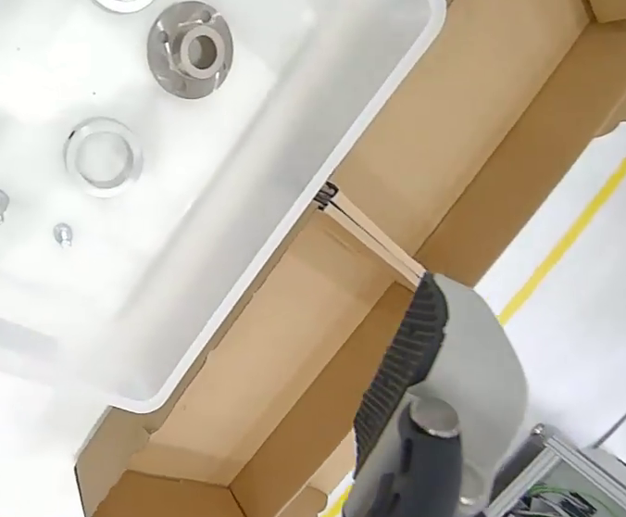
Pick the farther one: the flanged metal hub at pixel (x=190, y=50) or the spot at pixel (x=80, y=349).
spot at pixel (x=80, y=349)

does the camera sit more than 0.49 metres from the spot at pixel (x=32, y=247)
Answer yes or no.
No.

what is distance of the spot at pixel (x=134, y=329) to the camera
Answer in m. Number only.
0.342

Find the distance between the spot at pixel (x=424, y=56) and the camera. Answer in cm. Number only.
39.1

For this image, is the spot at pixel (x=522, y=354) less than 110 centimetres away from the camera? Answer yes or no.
No.

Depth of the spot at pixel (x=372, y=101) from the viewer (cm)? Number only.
26.9

